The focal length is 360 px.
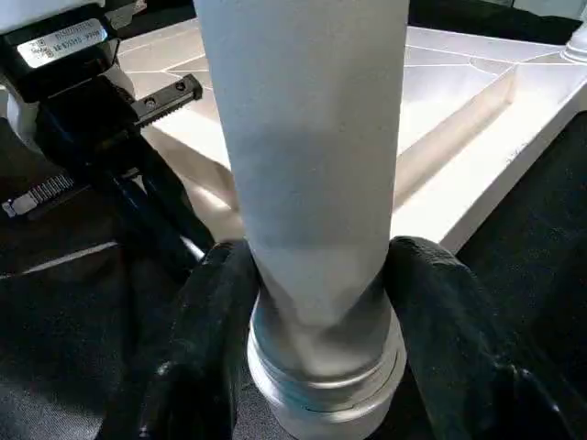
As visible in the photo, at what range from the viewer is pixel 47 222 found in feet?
0.884

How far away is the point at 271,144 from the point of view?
0.247 ft

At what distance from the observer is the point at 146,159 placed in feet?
0.706

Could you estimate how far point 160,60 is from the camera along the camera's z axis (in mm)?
523

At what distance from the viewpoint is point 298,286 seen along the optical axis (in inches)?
3.74

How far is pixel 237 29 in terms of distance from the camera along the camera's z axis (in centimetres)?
6.6

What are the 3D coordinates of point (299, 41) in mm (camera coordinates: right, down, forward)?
(1, -32, 64)

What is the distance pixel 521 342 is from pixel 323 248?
4.4 centimetres

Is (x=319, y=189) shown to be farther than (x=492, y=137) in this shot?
No

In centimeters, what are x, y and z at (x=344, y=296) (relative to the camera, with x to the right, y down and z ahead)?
(1.4, 2.0, 9.7)

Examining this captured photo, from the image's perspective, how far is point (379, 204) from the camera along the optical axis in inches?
3.48

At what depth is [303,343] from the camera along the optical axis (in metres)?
0.106

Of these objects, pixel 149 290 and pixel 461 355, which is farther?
pixel 149 290

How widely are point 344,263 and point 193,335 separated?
41mm

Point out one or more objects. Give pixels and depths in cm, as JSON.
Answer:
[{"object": "ringed collar", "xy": [326, 385], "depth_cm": 11.1}]

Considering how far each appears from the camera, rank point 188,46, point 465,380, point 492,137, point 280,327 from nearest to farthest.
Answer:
point 465,380 → point 280,327 → point 492,137 → point 188,46

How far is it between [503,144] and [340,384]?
9.63 inches

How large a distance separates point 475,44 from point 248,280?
1.413ft
